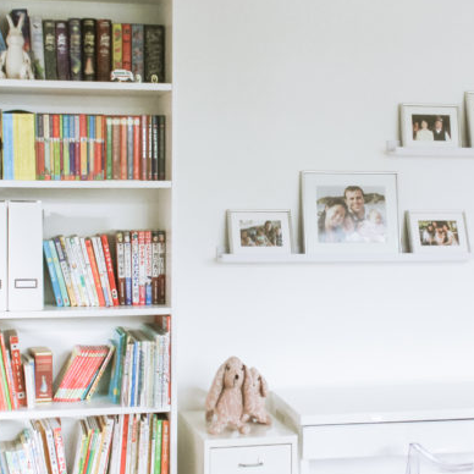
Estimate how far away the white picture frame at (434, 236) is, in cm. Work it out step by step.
Endpoints: (407, 235), (468, 236)
Real size ≈ 21.2 cm
Size in pixels = √((468 - 407)² + (236 - 235)²) = 61 px
Focal length ≈ 1050 px
Depth = focal length · real size / size in pixels = 1050 · 21.2 / 61 = 364.9 cm
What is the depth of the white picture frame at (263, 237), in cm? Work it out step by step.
Endpoints: (226, 234), (291, 234)
Real size ≈ 21.2 cm
Size in pixels = 291 - 226 = 65 px
Depth = focal length · real size / size in pixels = 1050 · 21.2 / 65 = 342.5 cm
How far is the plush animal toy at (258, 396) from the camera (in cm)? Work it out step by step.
Endpoints: (252, 367), (258, 425)
Real size ≈ 17.8 cm
Size in pixels = √((258 - 252)² + (425 - 367)²) = 58 px
Depth = focal length · real size / size in pixels = 1050 · 17.8 / 58 = 322.2 cm
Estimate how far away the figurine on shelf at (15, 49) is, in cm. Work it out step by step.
Endpoints: (12, 10), (18, 80)
Real size ≈ 20.2 cm
Size in pixels = √((18 - 12)² + (80 - 10)²) = 70 px
Depth = focal length · real size / size in pixels = 1050 · 20.2 / 70 = 303.0 cm
